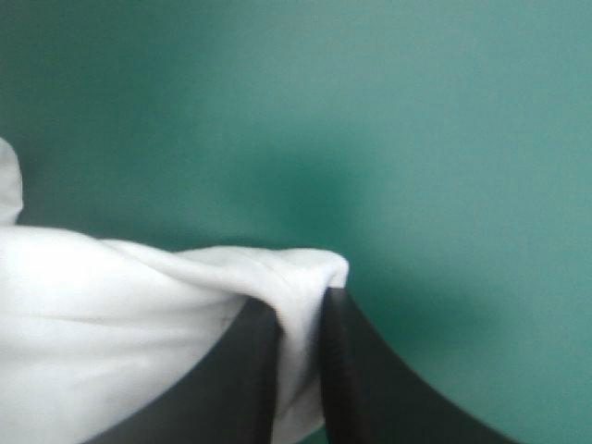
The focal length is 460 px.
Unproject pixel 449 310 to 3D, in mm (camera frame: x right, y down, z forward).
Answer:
(38, 27, 112)

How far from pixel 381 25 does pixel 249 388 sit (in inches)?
3.28

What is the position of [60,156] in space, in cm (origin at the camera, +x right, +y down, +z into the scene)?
(-5.9, -1.1, 11.6)

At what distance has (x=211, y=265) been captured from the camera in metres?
0.112

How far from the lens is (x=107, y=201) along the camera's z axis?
0.116 meters

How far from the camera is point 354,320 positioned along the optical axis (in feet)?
0.324

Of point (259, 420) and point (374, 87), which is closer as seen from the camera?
point (259, 420)

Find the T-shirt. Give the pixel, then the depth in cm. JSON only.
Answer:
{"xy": [140, 315], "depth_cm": 11.5}

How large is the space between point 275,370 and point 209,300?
0.024 meters

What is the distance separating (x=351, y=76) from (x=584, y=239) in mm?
66

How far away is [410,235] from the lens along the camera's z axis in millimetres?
110

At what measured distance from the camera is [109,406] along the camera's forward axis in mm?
116

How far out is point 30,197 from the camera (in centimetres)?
11.8

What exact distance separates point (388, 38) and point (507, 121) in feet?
0.110

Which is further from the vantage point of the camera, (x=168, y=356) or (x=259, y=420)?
(x=168, y=356)

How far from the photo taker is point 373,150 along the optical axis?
0.359 ft

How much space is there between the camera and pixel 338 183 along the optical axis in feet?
0.364
